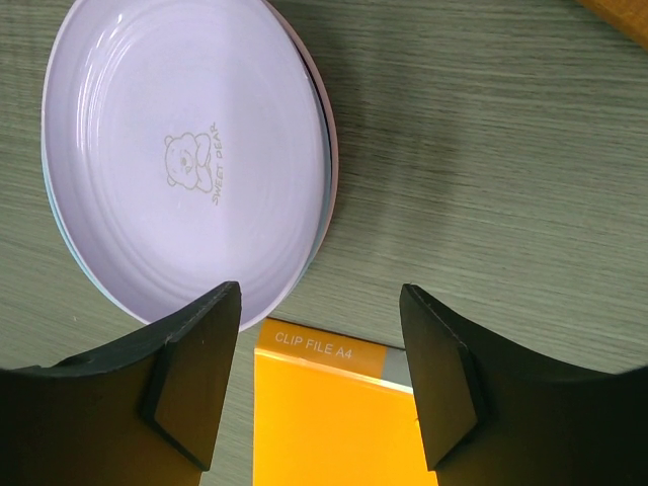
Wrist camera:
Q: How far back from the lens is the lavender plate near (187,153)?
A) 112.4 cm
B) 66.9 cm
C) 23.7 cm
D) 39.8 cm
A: C
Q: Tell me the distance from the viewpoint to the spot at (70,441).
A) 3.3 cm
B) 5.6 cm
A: B
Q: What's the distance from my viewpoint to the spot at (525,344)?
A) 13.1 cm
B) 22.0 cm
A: B
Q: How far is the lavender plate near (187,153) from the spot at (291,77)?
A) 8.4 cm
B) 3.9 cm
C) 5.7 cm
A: A
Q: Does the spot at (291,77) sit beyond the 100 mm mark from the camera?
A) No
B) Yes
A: B
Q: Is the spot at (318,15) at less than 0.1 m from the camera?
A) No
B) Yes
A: A
